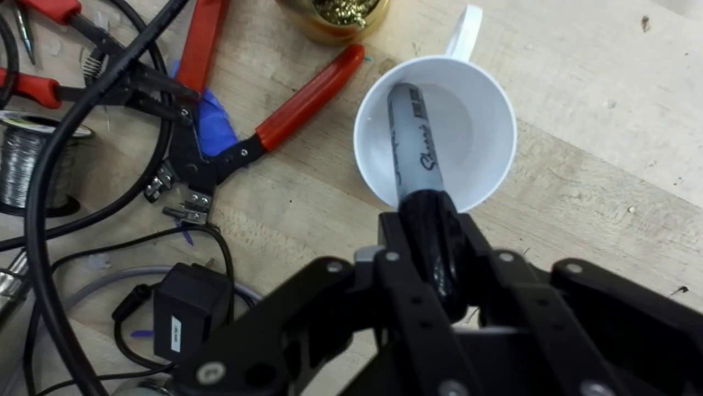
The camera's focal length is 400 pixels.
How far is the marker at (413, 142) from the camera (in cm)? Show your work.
Actual size ≈ 1.9 cm
Edge pixels: (391, 145), (432, 141)
Apparent size = √((432 − 391)² + (145 − 141)²) = 41 px
Distance from the camera = focal length × actual size / apparent size = 400 × 1.9 / 41 = 18.5 cm
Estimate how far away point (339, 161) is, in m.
0.269
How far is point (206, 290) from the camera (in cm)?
25.1
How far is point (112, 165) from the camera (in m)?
0.284
